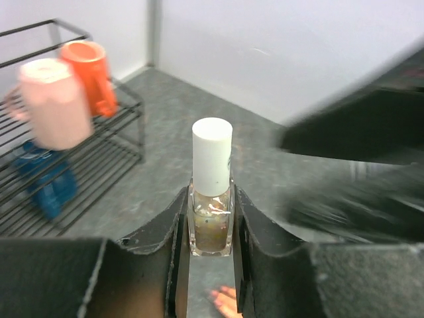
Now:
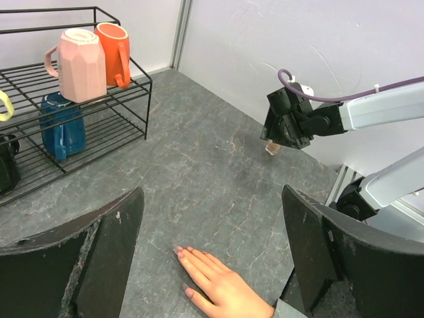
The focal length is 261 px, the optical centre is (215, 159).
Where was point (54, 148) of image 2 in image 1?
[42, 207]
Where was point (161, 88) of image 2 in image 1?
[146, 94]
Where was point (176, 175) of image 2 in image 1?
hidden
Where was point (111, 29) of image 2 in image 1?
[82, 49]
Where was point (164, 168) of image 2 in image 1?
[172, 195]
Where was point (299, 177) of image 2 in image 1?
[314, 170]
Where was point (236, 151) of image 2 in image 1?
[244, 155]
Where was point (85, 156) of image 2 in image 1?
[81, 202]
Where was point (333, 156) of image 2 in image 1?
hidden
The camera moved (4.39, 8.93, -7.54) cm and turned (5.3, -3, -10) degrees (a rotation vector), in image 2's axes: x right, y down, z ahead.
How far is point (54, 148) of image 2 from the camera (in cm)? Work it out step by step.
Match in image 1: (42, 207)
Lens distortion: small
Corrected for the turn = (42, 207) rotated by (-5.3, 3, 10) degrees = (51, 201)
Parallax in y = 201 − 148 = 53 px
Pixels from centre = 201 − 159 = 42 px
Depth = (focal length × move down − pixels from centre × move ahead) / parallax = (261 × 8.93 − 42 × (-7.54)) / 53 = (2330.73 − (-316.68)) / 53 = 2647.41 / 53 = 50.0 cm
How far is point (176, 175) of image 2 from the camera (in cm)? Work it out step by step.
Match in image 1: hidden, so can't triangulate
Depth ≈ 61.5 cm
